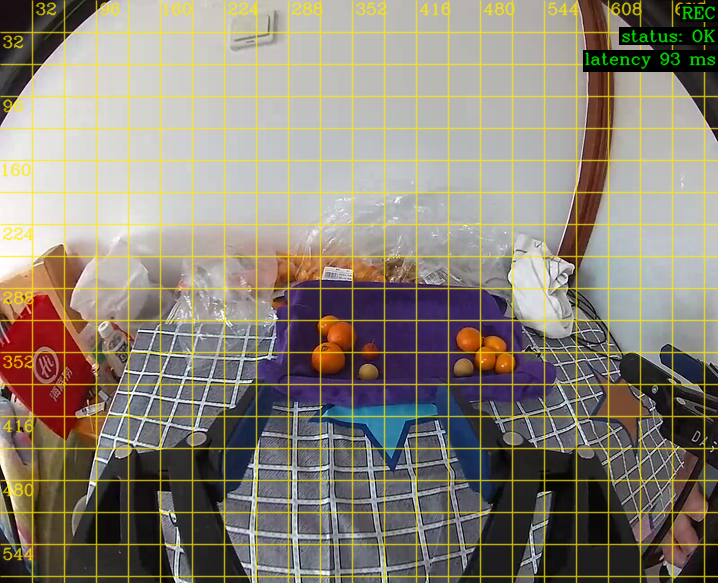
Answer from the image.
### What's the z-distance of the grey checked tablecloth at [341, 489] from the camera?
9.4 inches.

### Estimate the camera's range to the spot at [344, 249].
20.5 inches.

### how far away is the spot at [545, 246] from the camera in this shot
20.6 inches.

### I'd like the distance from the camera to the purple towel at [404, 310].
18.2 inches.

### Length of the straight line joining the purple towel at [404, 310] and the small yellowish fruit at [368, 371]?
6.3 inches.

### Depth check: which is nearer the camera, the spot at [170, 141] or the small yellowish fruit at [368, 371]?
The small yellowish fruit at [368, 371].

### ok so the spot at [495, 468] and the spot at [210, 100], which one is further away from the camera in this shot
The spot at [210, 100].

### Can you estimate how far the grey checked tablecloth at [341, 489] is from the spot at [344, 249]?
16.2 inches.

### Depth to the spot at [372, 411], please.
12.5 inches.

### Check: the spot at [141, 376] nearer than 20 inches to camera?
Yes.

